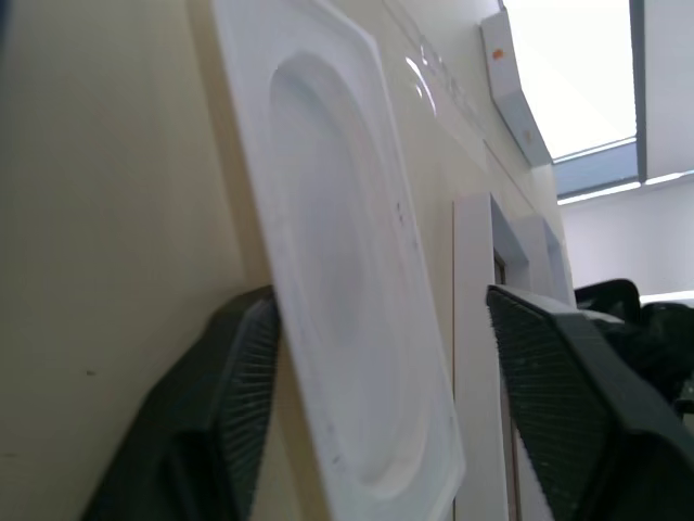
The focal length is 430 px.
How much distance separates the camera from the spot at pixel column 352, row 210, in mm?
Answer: 149 millimeters
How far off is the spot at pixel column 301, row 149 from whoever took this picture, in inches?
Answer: 5.1 inches
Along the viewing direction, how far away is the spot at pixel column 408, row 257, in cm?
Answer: 17.1 centimeters
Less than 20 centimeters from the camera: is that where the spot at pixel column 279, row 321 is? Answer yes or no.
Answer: yes
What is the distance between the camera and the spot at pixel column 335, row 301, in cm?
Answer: 13.0 centimeters
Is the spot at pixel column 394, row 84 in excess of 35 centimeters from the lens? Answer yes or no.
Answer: no
